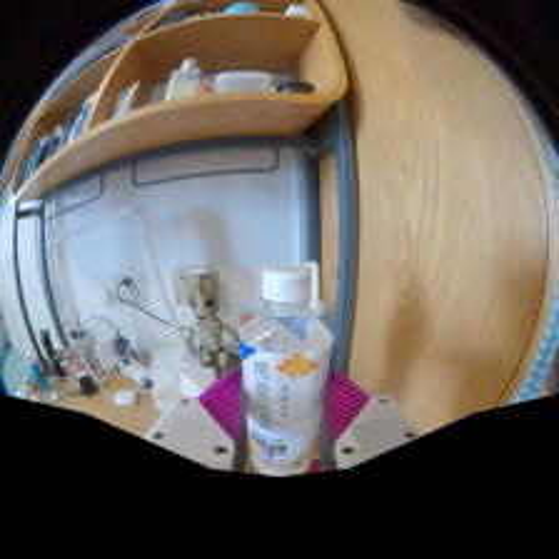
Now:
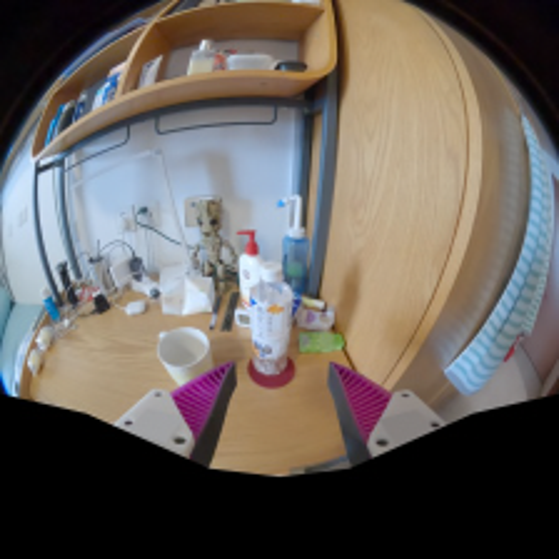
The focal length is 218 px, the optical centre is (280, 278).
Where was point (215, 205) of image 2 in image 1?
[210, 281]
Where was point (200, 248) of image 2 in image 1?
[196, 332]
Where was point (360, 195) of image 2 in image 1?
[403, 256]
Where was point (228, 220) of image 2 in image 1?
[227, 297]
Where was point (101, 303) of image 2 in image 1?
[86, 385]
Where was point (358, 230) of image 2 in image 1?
[403, 303]
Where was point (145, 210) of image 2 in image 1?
[129, 282]
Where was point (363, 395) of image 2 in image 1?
on the gripper
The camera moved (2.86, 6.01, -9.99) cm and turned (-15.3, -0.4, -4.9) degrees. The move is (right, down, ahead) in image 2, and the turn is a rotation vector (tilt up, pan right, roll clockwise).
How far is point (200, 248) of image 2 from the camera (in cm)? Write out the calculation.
In image 1: (196, 332)
Lens distortion: too large to triangulate
Depth ≈ 53.2 cm
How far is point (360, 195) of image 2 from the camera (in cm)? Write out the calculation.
In image 1: (403, 256)
Lens distortion: too large to triangulate
Depth ≈ 32.9 cm
